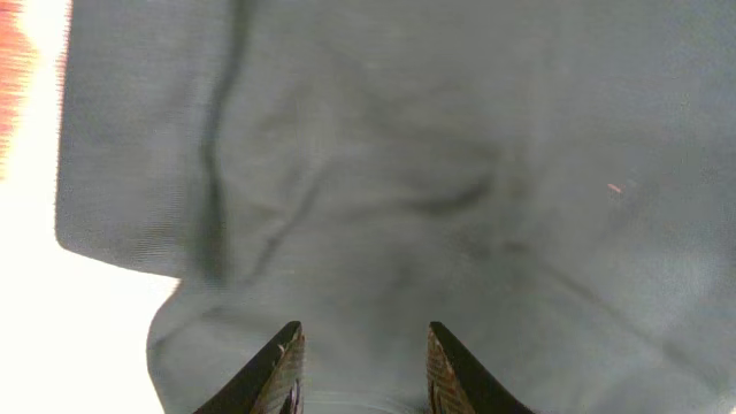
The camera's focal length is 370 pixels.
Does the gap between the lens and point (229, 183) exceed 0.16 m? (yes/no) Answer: yes
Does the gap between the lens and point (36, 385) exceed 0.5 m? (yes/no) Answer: no
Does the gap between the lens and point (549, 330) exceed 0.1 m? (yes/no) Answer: yes
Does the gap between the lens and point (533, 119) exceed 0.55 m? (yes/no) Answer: no
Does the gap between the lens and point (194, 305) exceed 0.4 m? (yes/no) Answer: no
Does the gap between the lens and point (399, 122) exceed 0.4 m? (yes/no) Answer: no
